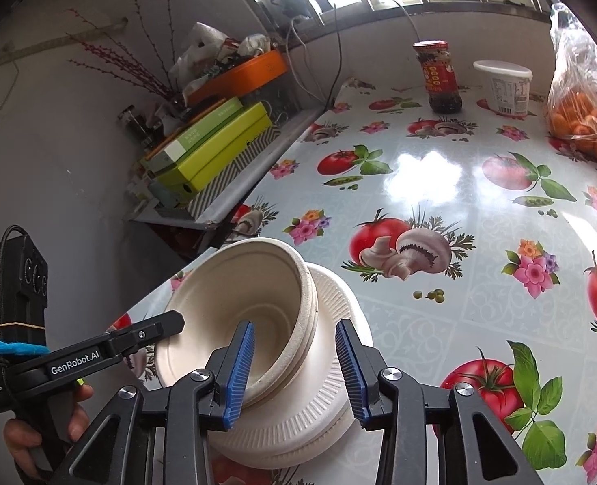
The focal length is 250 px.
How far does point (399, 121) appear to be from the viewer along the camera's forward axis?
1.282 ft

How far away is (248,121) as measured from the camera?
1.747ft

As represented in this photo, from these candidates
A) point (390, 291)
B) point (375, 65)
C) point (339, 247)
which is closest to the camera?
point (390, 291)

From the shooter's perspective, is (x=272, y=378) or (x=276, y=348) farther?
(x=276, y=348)

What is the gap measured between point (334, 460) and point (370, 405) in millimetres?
108

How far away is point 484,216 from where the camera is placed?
0.636 ft

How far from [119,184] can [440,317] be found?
114.0cm

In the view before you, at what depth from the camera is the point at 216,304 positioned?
0.201 metres

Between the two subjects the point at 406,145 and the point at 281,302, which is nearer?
the point at 281,302

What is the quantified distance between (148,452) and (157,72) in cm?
101.1

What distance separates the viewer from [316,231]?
0.286 meters

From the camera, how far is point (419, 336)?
158 millimetres

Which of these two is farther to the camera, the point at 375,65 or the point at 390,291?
the point at 375,65

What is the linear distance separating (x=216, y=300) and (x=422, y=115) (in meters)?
0.454

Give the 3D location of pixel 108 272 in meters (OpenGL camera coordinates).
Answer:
(-0.814, -0.109, -0.836)

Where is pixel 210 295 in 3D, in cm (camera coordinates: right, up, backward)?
(-7.6, -4.5, -20.0)

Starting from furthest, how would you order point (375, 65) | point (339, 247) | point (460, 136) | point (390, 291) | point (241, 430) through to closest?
point (375, 65)
point (460, 136)
point (339, 247)
point (390, 291)
point (241, 430)

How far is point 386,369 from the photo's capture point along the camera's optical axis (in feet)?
0.255

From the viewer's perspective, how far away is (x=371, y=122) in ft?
1.410

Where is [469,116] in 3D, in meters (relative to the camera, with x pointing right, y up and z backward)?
(0.297, 0.227, -0.319)

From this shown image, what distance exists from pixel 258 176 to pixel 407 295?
41.3 cm

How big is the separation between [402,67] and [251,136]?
418mm

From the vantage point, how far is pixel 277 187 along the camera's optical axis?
0.400m
